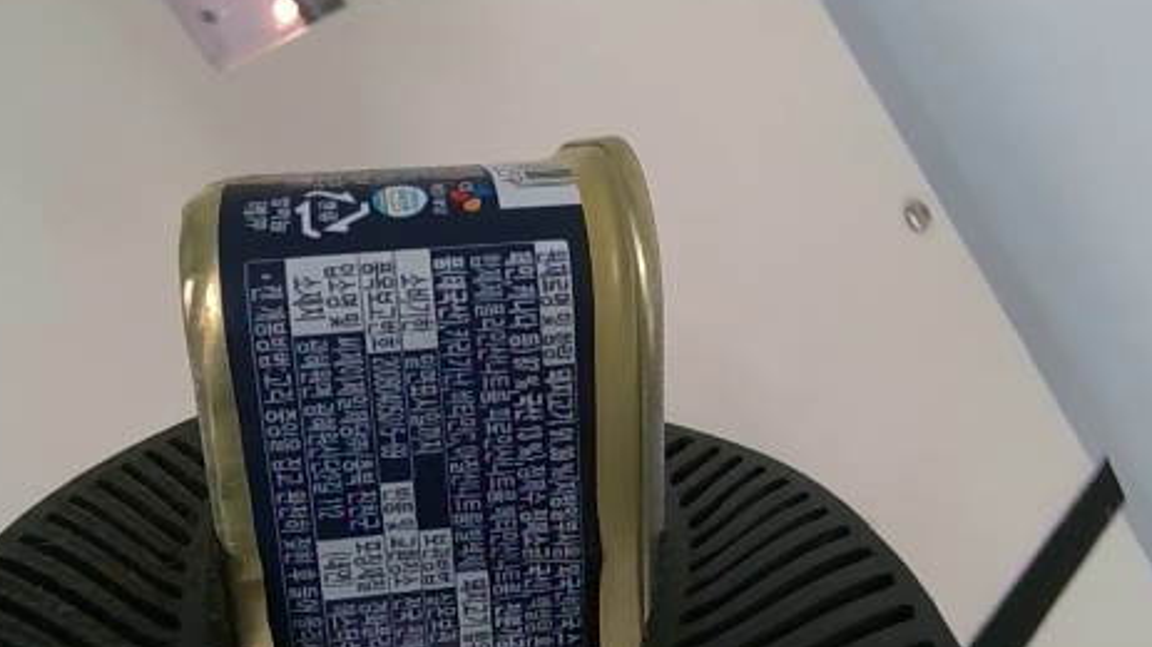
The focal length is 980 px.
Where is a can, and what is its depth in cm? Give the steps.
Position in the image: (429, 344)
Opposite edges: (221, 540), (661, 491)
Apparent span = √((661 - 221)² + (540 - 491)²) = 443 px
Actual span ≈ 4.5 cm
Distance from the camera = focal length · actual span / apparent span = 980 · 4.5 / 443 = 10.0 cm
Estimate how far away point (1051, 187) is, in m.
0.452
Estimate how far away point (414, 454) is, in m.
0.097
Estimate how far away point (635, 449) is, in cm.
9.9
